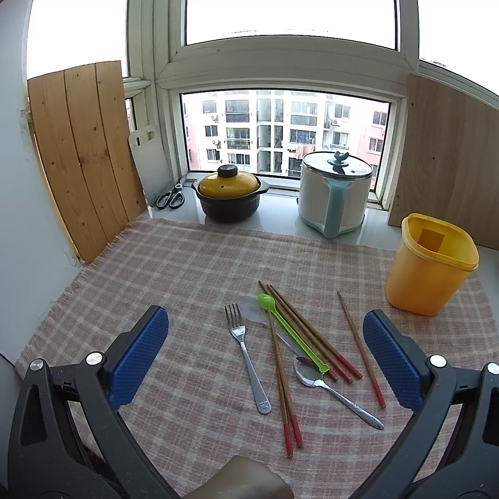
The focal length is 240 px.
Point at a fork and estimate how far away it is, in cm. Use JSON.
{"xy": [233, 314], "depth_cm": 36.9}
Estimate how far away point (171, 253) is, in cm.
48.7
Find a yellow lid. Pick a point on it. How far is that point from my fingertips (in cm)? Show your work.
Where the fingertips would meet: pixel (262, 304), depth ≈ 13.1 cm
Yellow lid: pixel (227, 184), depth ≈ 53.5 cm
Forward = object depth - fingertip depth = 53.5 - 13.1 = 40.4 cm
Right of the fingertips ≈ -8.4 cm
Down from the fingertips ≈ -17.0 cm
Straight-line distance = √(forward² + right² + down²) = √(40.4² + (-8.4)² + (-17.0)²) = 44.6 cm
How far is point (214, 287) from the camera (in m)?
0.42
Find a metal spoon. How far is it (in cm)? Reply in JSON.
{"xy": [310, 376], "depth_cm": 27.7}
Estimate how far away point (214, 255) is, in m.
0.48
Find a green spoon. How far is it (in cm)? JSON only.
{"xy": [265, 300], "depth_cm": 38.3}
